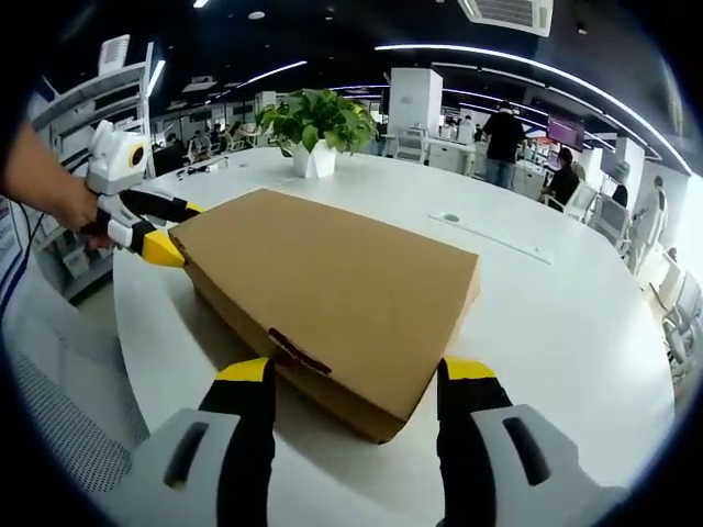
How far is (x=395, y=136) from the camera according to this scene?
10.093 feet

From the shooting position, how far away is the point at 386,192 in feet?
1.98

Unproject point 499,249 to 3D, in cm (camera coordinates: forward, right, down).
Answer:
(37.5, 27.8, -1.8)

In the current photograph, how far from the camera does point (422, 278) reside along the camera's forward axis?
0.475 feet

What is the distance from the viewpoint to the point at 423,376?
88 mm

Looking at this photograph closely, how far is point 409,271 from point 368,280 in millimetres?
29

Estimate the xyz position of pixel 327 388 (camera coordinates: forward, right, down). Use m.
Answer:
(0.096, -0.011, 0.060)

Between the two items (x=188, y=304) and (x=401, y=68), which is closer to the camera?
(x=188, y=304)

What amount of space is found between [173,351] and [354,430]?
7.78 inches

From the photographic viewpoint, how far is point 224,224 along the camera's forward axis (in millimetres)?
207

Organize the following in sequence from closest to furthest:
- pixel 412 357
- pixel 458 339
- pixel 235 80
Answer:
1. pixel 412 357
2. pixel 458 339
3. pixel 235 80

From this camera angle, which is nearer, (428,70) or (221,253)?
(221,253)

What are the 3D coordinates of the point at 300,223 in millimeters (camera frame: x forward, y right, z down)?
(207, -48, -33)

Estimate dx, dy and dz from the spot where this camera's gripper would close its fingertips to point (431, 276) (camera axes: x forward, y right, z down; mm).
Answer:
(19, 41, -44)

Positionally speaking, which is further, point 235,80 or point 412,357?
point 235,80

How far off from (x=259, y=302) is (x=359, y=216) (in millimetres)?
129

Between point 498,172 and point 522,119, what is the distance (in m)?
3.99

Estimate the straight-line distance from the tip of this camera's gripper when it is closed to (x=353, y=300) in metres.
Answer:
0.03

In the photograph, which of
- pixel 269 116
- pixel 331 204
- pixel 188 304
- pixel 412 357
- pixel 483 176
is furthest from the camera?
pixel 483 176

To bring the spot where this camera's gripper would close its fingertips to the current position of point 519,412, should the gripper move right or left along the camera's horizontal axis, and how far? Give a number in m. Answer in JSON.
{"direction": "right", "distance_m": 0.044}

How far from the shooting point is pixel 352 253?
16.8cm

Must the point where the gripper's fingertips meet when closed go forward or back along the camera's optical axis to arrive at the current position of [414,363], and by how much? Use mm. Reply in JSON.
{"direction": "back", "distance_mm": 34}

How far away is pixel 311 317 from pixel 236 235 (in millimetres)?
121

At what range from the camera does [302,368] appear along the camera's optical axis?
0.10 m

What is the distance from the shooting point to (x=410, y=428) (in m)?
0.14

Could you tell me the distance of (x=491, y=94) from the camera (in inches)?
160.23

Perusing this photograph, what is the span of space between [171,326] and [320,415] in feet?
0.66
